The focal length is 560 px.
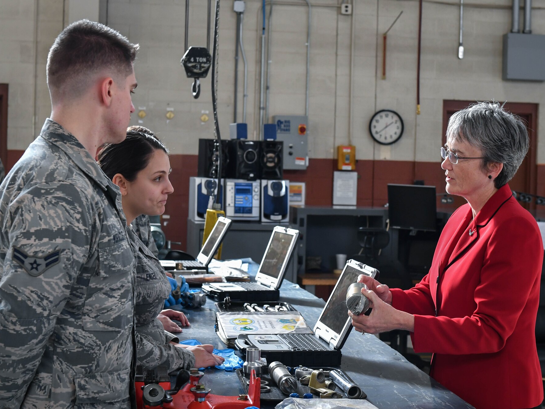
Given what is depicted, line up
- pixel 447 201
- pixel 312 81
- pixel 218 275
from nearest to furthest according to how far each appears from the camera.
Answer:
pixel 218 275 → pixel 447 201 → pixel 312 81

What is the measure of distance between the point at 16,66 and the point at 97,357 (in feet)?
20.0

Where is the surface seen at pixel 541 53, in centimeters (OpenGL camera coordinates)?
(328, 184, -686)

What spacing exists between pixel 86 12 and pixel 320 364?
5.62 meters

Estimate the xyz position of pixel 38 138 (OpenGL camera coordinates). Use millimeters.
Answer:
(-490, 139, -1181)

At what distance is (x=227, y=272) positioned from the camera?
3130 millimetres

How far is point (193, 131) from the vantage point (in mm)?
6635

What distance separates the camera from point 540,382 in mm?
1575

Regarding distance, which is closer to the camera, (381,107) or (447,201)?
(447,201)

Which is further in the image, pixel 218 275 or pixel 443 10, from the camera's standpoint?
pixel 443 10

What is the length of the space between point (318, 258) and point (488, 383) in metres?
4.38

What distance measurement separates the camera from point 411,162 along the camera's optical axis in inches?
274

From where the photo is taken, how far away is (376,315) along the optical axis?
1.51 m

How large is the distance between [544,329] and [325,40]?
15.4 feet

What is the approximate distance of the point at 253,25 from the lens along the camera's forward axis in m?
6.70

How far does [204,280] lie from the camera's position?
2852 mm

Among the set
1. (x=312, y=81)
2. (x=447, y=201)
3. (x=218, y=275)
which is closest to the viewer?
(x=218, y=275)

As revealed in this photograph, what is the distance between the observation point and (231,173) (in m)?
4.95

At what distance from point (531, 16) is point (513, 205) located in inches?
254

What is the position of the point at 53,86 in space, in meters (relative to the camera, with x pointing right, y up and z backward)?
(-0.45, 0.24, -1.17)

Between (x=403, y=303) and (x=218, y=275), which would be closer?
(x=403, y=303)

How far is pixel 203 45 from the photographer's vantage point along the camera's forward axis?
6643 millimetres

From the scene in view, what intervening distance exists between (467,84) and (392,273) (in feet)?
11.0
